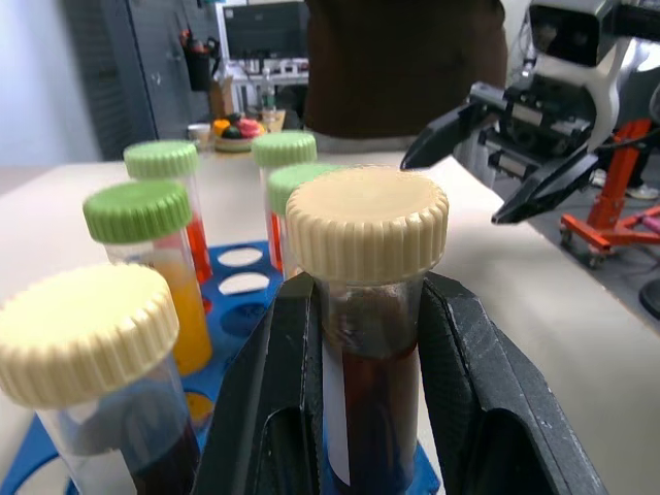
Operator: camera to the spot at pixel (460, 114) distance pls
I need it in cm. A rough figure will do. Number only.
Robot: 26
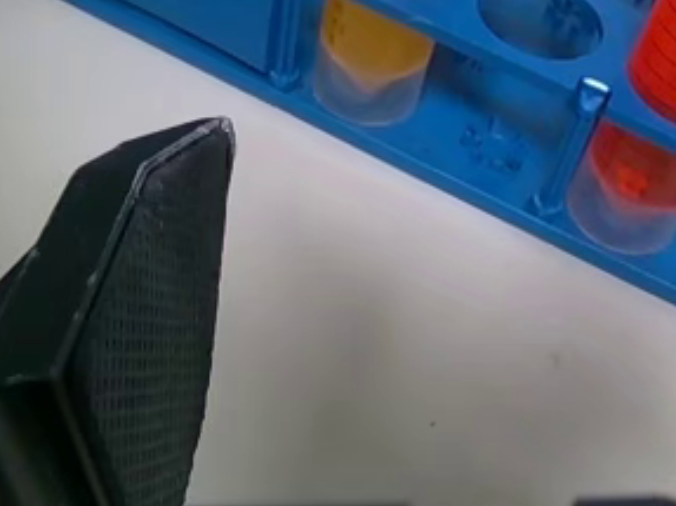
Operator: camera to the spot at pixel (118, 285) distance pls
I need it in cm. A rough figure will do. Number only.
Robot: 7
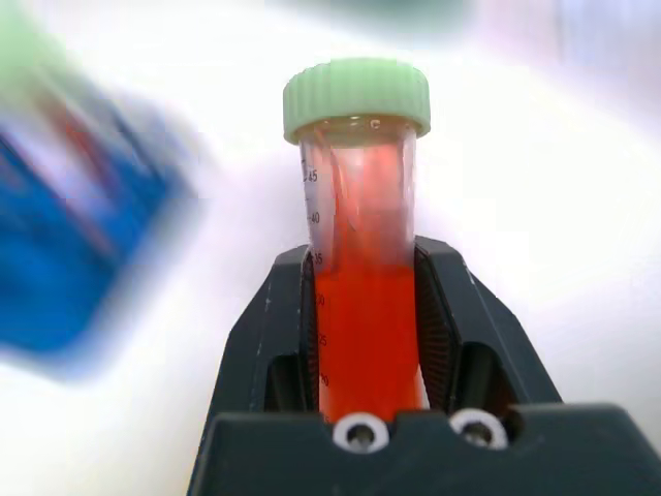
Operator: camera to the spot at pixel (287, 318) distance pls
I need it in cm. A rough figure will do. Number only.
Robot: 7
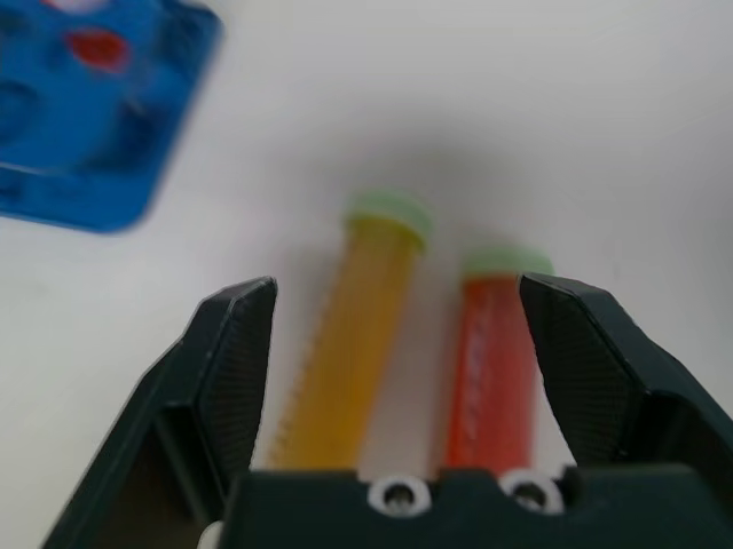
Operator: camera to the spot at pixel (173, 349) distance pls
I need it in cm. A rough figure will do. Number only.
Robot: 7
